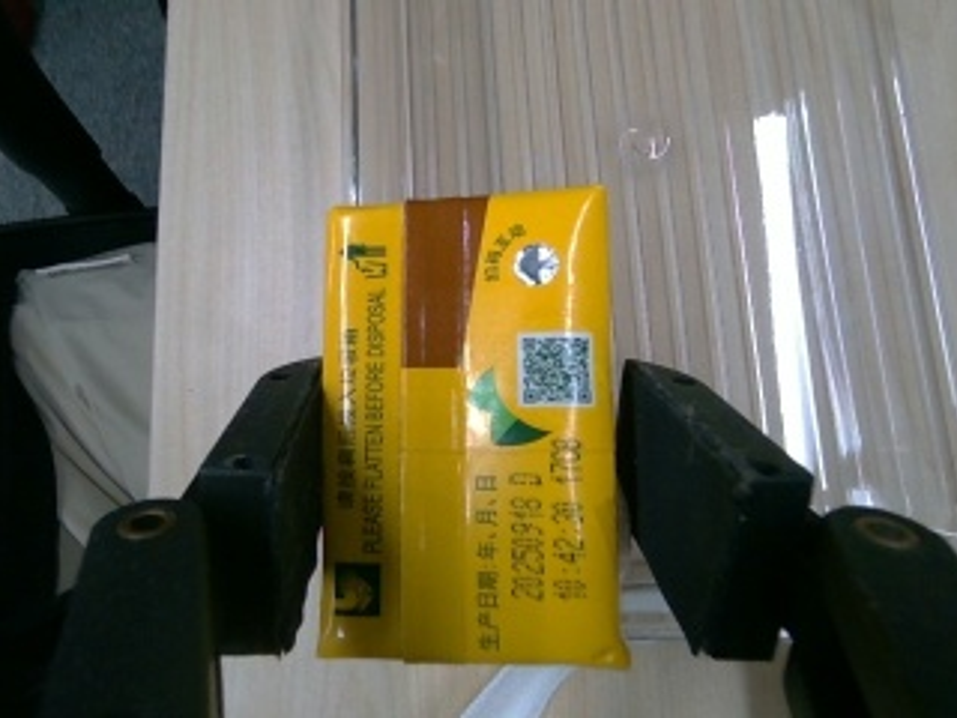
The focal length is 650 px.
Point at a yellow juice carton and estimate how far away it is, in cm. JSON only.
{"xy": [468, 545], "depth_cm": 8.7}
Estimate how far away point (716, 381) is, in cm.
19.1
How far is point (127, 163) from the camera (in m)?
1.010
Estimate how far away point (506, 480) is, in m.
0.081
